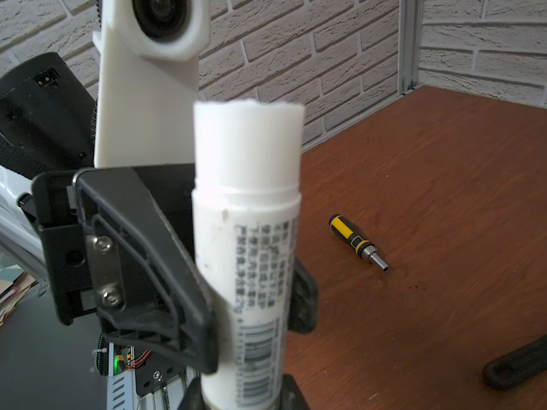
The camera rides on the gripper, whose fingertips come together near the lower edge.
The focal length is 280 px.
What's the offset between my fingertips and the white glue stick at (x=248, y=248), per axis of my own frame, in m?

0.002 m to the right, 0.059 m up, 0.012 m back

